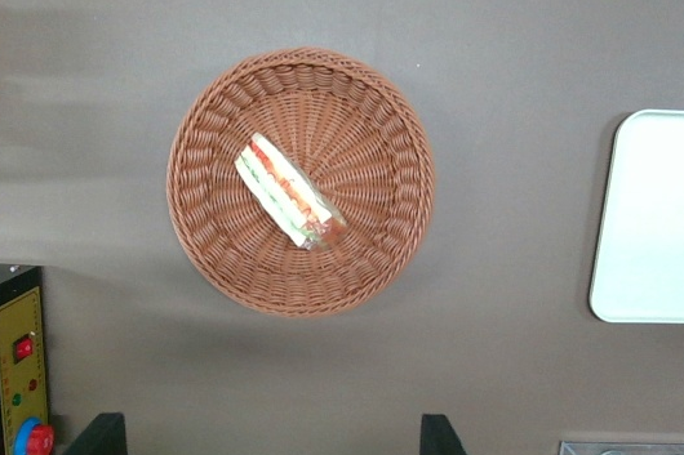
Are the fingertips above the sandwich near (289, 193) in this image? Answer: No.
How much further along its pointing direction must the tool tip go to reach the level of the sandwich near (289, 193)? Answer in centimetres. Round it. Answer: Approx. 36 centimeters.
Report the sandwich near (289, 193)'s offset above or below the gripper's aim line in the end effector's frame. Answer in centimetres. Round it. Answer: 6 centimeters up.
